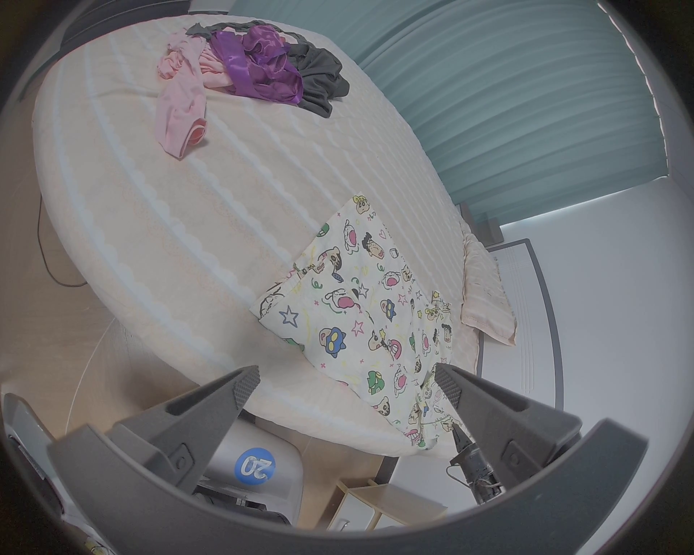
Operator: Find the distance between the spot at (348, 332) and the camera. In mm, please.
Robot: Approximately 288 mm
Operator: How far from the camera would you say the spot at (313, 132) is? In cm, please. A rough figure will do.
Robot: Approximately 34 cm
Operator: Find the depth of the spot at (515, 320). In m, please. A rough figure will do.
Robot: Approximately 0.82 m
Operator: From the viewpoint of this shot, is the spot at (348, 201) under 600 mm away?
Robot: Yes
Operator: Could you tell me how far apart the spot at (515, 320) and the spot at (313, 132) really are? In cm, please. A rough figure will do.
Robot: Approximately 128 cm
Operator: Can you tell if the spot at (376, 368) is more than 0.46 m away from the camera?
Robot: No
